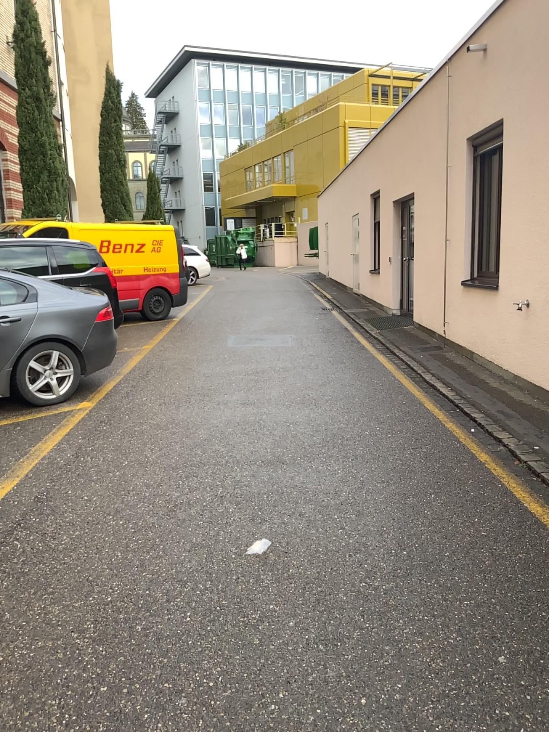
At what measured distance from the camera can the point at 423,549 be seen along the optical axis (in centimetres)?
312

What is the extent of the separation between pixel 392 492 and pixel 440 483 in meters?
0.36

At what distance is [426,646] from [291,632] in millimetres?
529

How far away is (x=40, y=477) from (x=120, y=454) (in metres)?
0.57

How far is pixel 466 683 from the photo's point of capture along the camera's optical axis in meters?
2.18

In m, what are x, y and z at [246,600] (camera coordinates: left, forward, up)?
(0.12, 2.68, -1.06)

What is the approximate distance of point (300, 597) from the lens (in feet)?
8.85

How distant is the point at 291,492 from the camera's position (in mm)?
3801

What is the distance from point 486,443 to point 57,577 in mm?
3238

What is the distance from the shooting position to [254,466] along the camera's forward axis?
13.8 feet

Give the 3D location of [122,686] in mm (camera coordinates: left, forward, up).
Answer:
(539, 2186, -1176)

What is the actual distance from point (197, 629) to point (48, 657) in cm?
57

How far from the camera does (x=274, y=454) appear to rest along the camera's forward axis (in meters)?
4.40

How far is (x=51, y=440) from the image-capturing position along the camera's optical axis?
4680 mm

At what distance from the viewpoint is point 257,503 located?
3.64 metres

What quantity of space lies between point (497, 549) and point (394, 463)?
48.4 inches

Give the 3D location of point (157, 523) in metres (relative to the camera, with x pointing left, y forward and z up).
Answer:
(0.65, 3.39, -0.92)

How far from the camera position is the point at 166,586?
279 cm
